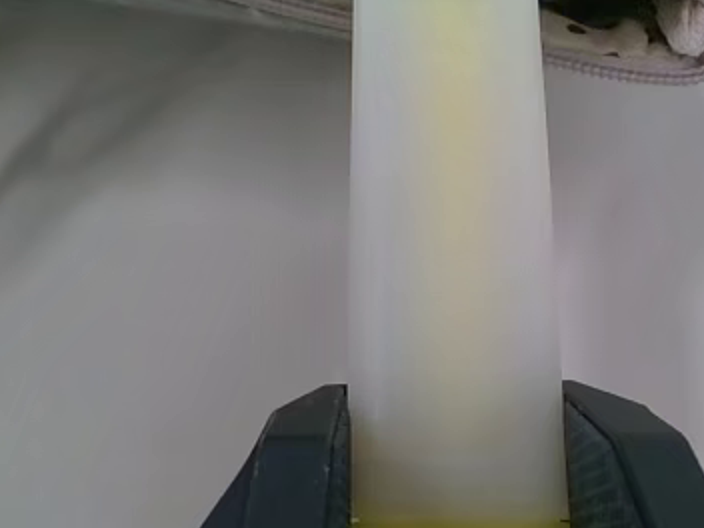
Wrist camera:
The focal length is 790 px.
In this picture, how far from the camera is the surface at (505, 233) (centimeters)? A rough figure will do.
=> Maybe 9 centimeters.
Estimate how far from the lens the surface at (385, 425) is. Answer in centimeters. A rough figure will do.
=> Roughly 9 centimeters.
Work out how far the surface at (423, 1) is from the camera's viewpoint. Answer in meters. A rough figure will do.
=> Around 0.10 meters.
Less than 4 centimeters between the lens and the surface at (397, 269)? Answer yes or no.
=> No.
